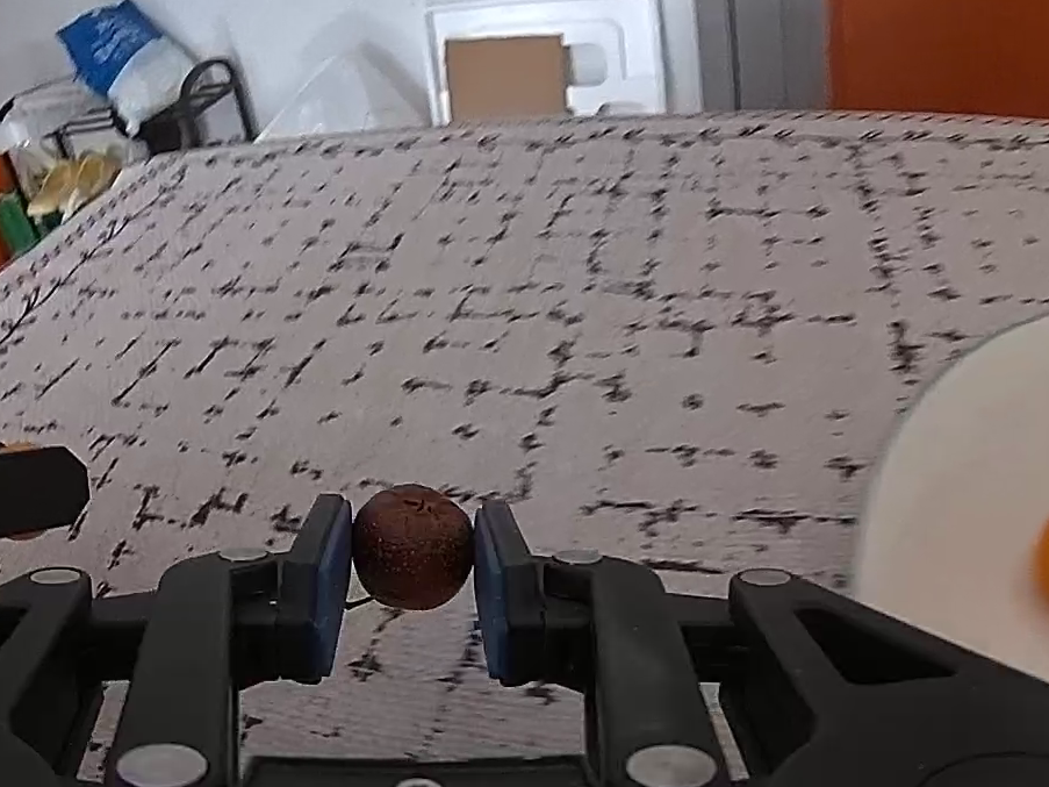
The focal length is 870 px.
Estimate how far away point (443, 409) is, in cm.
26.9
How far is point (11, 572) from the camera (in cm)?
24.5
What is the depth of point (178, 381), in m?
0.313
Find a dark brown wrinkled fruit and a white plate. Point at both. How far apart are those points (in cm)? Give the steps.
Dark brown wrinkled fruit: pixel (412, 544), depth ≈ 12.3 cm
White plate: pixel (1010, 380), depth ≈ 18.2 cm
Difference across the image ≈ 15.1 cm
Depth difference = 18.2 − 12.3 = 5.9 cm
Straight-line distance = √(difference across the image² + depth difference²) = √(15.1² + 5.9²) = 16.2 cm
